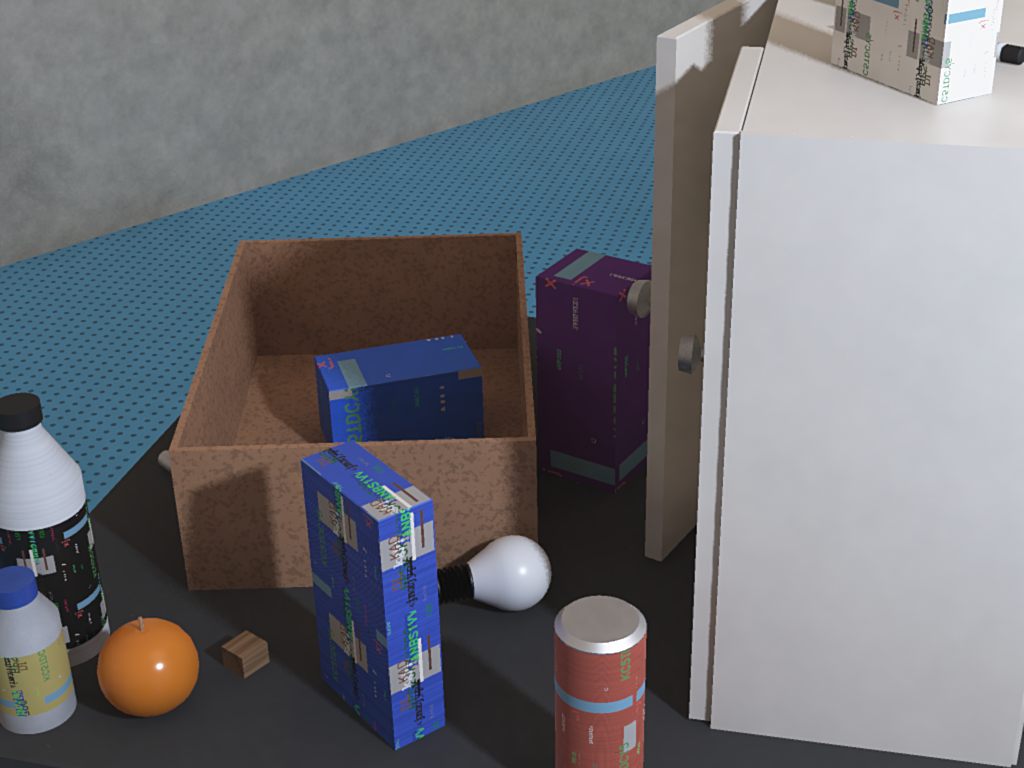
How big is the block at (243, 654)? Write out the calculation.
Actual span: about 3.2 cm
Opposite edges: (226, 666), (264, 641)
Span in the image = sqrt((264 - 226)^2 + (666 - 641)^2) = 45 px
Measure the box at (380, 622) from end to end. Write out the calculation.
Actual span: about 19.4 cm
Opposite edges: (363, 448), (393, 748)
Span in the image = sqrt((393 - 363)^2 + (748 - 448)^2) = 301 px
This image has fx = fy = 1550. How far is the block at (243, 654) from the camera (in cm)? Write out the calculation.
Distance from the camera = focal length * actual span / span in the image = 1550 * 3.2 / 45 = 110.2 cm
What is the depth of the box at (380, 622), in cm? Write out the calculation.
Distance from the camera = focal length * actual span / span in the image = 1550 * 19.4 / 301 = 99.9 cm
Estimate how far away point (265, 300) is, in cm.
145.3
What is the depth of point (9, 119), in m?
3.680
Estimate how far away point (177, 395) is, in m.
3.194
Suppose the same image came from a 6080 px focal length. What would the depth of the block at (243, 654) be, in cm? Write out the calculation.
Distance from the camera = focal length * actual span / span in the image = 6080 * 3.2 / 45 = 432.4 cm
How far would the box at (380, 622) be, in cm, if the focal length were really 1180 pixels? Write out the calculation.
Distance from the camera = focal length * actual span / span in the image = 1180 * 19.4 / 301 = 76.1 cm
